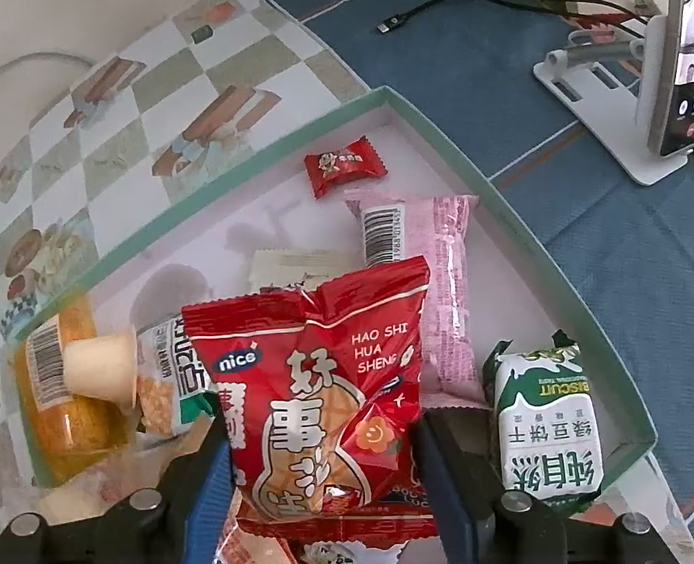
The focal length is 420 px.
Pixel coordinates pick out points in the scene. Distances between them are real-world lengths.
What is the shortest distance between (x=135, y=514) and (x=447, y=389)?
0.425 feet

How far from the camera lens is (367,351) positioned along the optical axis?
0.338 ft

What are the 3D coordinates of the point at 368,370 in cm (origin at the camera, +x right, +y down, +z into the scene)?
(0.5, 2.2, 10.2)

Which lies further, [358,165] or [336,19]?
[336,19]

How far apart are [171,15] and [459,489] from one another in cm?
47.9

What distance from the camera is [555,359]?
0.511 feet

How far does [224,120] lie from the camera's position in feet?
0.927

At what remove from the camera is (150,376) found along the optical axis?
0.617 ft

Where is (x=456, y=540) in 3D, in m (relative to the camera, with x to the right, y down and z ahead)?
(0.022, 0.050, 0.070)

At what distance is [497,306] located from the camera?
19.6cm

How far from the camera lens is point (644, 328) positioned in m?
0.180

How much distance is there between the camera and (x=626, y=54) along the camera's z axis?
184 mm

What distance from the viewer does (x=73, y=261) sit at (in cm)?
26.7

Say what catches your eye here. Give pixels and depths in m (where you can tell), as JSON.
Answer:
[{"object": "red candy", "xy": [345, 165], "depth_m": 0.229}, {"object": "green-and-white biscuit pack", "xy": [552, 436], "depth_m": 0.136}, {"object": "red peanut bag", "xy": [317, 392], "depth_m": 0.100}, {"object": "phone", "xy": [693, 29]}, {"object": "pink packet", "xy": [445, 270], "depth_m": 0.171}, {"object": "shallow green-rimmed tray", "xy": [520, 254], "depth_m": 0.193}]

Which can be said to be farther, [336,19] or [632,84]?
[336,19]

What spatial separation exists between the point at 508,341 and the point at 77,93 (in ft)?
1.503

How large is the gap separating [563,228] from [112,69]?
1.410 feet

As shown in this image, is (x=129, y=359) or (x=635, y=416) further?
(x=129, y=359)
